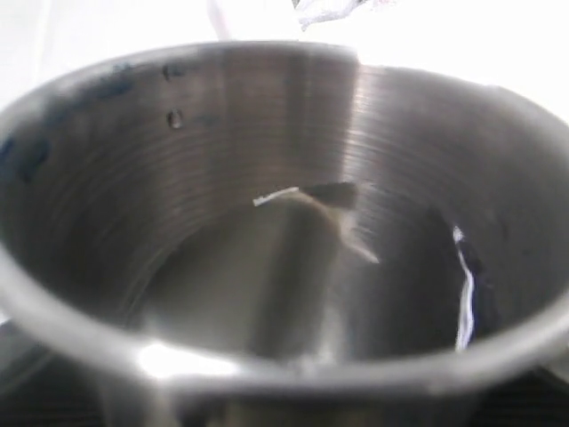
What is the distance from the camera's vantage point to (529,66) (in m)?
0.505

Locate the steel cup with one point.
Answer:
(268, 223)

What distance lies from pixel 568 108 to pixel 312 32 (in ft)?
1.566

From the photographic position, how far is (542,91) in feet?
1.518

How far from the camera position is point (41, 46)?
0.373 m

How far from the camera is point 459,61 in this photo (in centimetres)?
56.0

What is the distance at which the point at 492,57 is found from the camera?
0.544 meters

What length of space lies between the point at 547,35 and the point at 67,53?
545 millimetres

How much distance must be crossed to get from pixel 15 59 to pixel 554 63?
1.767 ft

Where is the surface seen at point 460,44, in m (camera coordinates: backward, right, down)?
(-0.594, 0.238, -0.199)

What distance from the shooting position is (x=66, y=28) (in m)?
0.391

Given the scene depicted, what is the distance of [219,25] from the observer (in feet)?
1.935

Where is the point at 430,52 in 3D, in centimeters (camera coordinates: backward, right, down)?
(-60.3, 20.2, -19.2)

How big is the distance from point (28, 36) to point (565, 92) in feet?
1.656

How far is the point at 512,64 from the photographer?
20.42 inches
